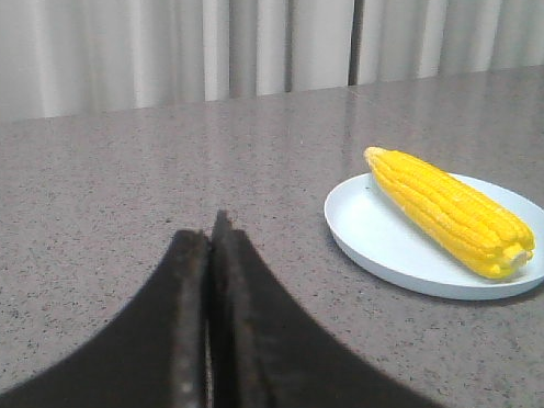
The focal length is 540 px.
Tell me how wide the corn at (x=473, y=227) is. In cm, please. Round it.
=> I'd put it at 5 centimetres.
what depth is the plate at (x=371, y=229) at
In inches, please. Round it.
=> About 18 inches from the camera.
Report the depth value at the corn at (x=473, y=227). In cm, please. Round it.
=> About 40 centimetres.
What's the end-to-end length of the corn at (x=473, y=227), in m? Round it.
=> About 0.17 metres.
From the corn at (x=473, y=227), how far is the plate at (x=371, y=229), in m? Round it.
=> The distance is about 0.09 metres.
